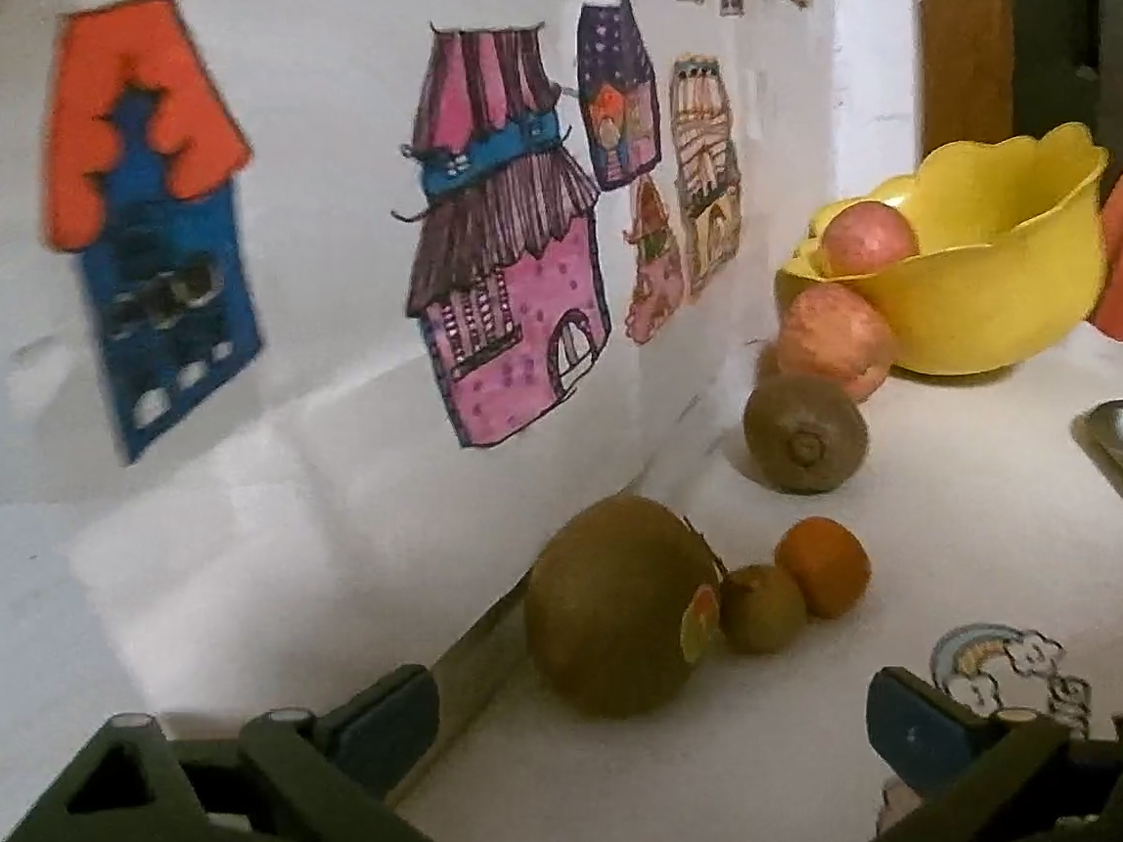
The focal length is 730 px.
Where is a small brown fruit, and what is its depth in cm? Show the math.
Pixel: (762, 603)
Edge pixels: (764, 565), (764, 653)
Span in pixels = 653 - 565 = 88 px
Physical span ≈ 2.8 cm
Depth = focal length · physical span / span in pixels = 730 · 2.8 / 88 = 23.2 cm
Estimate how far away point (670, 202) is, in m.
0.255
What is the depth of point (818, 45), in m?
0.439
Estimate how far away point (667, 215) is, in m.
0.254
